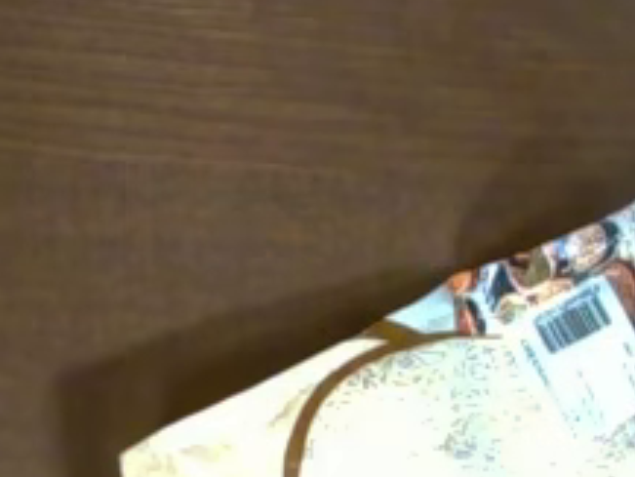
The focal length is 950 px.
please estimate depth for the spot at column 490, row 218
Reply in plain English. Its depth is about 35.1 cm.
How far away does the spot at column 370, row 405 sit from the point where this was shot? Reply in plain English. Depth: 32.1 cm.
What's the z-distance of the spot at column 393, row 147 from the camera? Reply in plain English. About 34.3 cm from the camera.
the depth at the spot at column 150, row 27? Reply in plain English. The spot at column 150, row 27 sits about 32.3 cm away.
